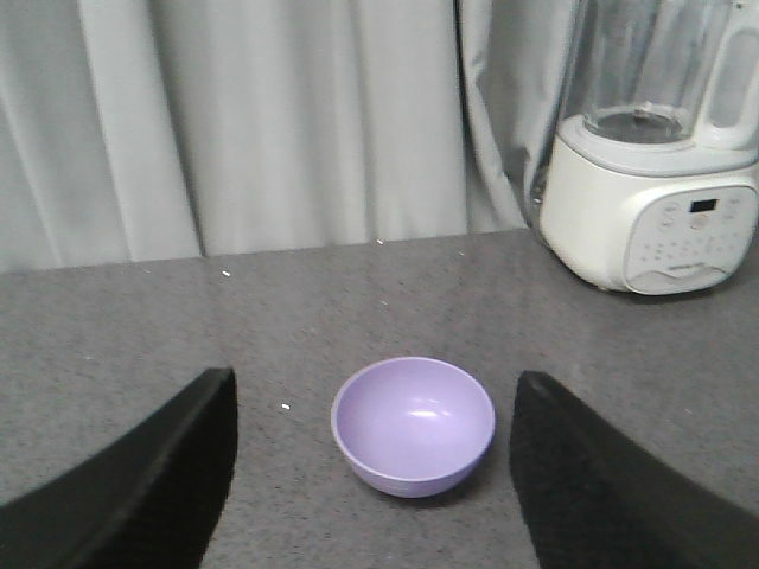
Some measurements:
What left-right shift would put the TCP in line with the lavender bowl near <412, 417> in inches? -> Right: 1.4 inches
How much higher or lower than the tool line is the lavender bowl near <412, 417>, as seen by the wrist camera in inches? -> Down: 9.9 inches
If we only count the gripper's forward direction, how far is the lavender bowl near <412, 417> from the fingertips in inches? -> 13.6 inches
